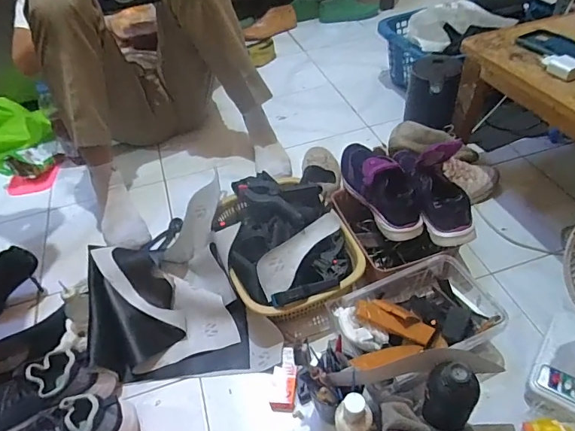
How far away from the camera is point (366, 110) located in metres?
1.288

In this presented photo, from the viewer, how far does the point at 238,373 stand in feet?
2.441

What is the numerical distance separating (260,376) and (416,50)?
0.924 meters

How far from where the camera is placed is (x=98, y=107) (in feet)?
3.169

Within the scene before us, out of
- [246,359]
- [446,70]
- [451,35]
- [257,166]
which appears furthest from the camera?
[451,35]

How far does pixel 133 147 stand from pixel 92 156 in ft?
1.050

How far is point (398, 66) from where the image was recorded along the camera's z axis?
131.3 centimetres

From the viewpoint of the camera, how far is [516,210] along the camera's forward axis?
0.931m

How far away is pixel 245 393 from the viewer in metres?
0.713

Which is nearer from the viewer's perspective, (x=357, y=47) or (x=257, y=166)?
(x=257, y=166)

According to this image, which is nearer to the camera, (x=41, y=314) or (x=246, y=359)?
(x=246, y=359)

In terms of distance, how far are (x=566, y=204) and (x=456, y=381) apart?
0.622 m

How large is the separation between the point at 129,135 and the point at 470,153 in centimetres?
91.3

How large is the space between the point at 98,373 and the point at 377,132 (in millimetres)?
902

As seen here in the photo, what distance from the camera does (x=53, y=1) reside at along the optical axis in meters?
0.837

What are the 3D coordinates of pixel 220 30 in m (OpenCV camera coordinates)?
(-0.150, -0.416, 1.001)

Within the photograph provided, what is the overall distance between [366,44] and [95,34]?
1027 millimetres

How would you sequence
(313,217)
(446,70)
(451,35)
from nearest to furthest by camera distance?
(313,217), (446,70), (451,35)

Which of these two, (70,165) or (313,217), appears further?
(70,165)

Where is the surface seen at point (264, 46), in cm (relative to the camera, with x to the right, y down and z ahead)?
(-8.2, -62.3, 162.9)

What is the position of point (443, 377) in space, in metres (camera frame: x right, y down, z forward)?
(0.203, 0.210, 0.535)

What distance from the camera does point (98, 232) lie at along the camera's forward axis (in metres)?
1.047

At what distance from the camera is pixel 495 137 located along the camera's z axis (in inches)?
45.18
